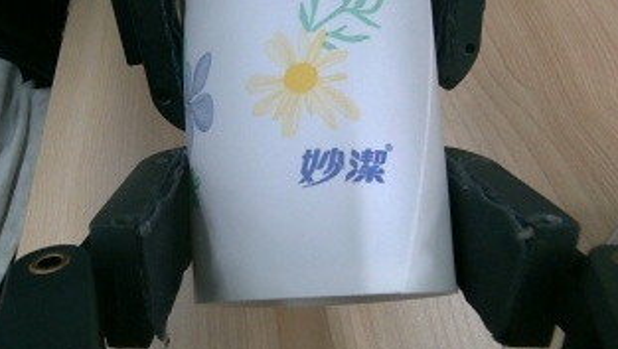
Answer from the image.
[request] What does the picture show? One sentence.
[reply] A white cylindrical object with flower designs and blue Chinese characters sits between dark gripper fingers above a wood-grain surface.
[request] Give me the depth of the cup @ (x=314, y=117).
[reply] ~70 mm
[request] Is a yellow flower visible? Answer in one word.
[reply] Yes
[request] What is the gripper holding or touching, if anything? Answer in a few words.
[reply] A white cylinder with floral print
